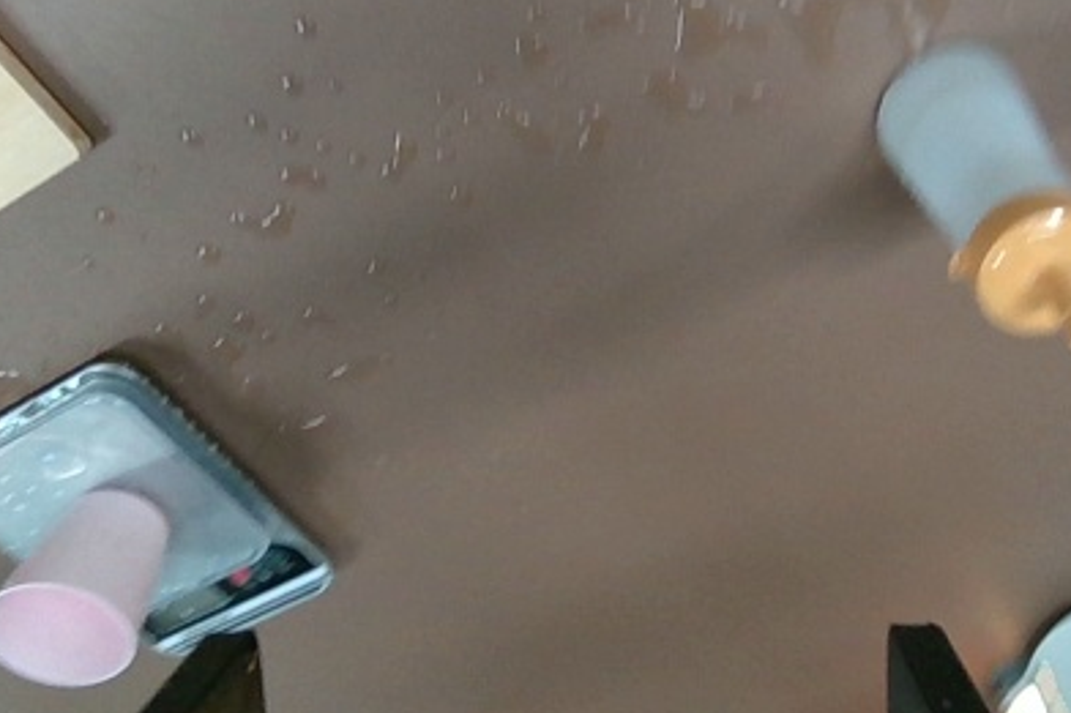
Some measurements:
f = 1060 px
Set the gripper width for the pink cup near (61, 621): how wide is it? Just about 7.0cm.
i need the depth for the pink cup near (61, 621) Looks like 53.4cm.
